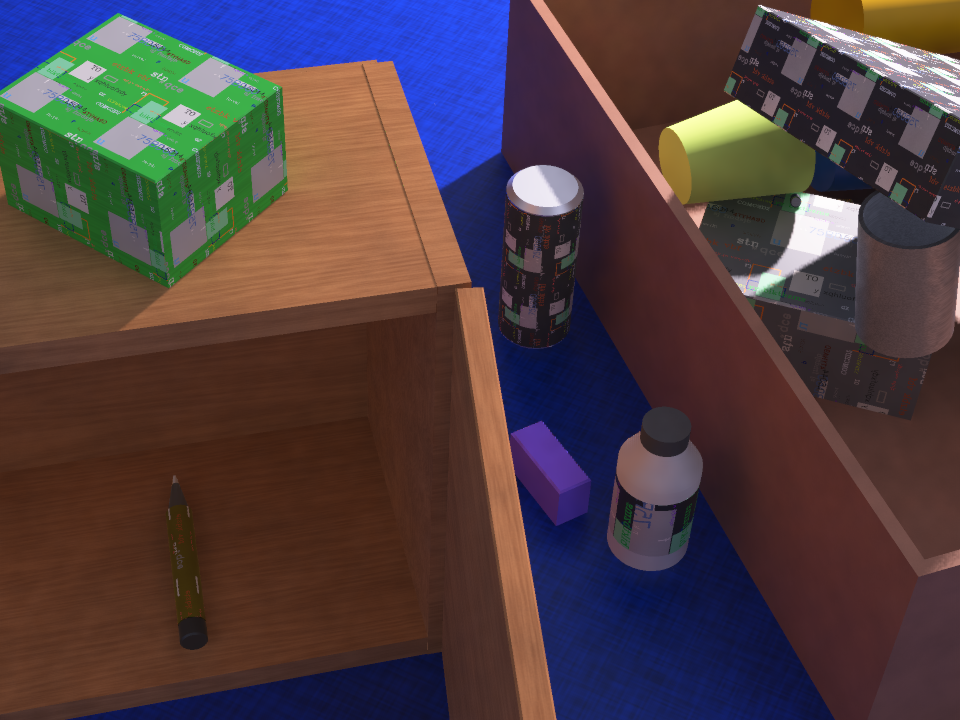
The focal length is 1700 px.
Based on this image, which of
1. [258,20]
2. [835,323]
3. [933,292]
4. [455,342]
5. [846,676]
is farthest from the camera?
[258,20]

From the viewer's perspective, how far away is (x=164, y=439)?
1127 millimetres

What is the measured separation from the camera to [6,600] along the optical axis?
103.9cm

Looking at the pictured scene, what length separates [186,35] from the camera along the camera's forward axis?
149.7cm

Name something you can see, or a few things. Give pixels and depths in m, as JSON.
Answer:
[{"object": "can", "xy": [539, 255], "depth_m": 1.166}, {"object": "box", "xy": [142, 147], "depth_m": 0.789}]

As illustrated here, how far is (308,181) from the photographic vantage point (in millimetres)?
880

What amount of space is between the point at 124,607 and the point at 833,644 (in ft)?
1.402

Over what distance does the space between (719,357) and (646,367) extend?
0.423 ft

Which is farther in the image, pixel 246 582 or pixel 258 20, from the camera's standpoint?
pixel 258 20

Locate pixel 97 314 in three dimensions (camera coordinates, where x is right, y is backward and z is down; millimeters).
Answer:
(-181, -805, -22)

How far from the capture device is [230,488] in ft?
3.637

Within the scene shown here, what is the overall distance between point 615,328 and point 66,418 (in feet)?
1.296

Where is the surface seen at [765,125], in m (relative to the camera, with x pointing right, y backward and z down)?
(0.200, -1.191, -0.164)

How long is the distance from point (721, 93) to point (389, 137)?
1.920ft

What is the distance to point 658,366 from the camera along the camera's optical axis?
1.168 meters

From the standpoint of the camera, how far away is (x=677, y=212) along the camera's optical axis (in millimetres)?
1086

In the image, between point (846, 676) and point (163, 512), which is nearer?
point (846, 676)

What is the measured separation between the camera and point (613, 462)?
116.0 centimetres
